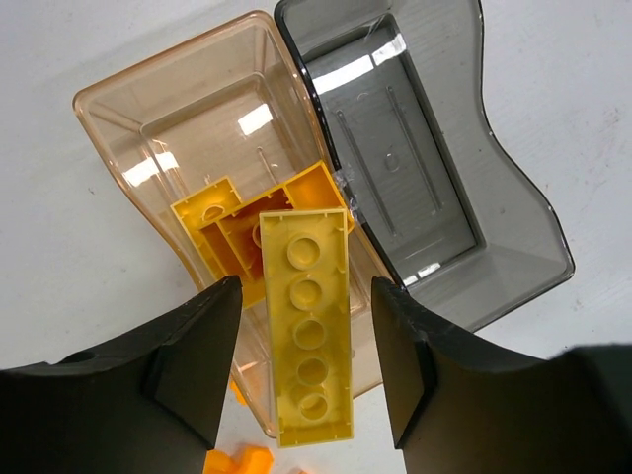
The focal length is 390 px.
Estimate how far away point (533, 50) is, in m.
0.226
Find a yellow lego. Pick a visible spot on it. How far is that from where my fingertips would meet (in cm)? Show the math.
Where the fingertips would meet: pixel (303, 284), depth ≈ 14.9 cm
Yellow lego: pixel (303, 242), depth ≈ 14.2 cm
Ahead = object depth − fingertip depth = 14.2 − 14.9 = -0.7 cm
Right of the fingertips ≈ 0.0 cm
Down from the fingertips ≈ -1.6 cm
Total distance = √(ahead² + right² + down²) = √((-0.7)² + 0.0² + (-1.6)²) = 1.7 cm
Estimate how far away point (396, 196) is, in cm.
22.6
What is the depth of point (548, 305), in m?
0.254
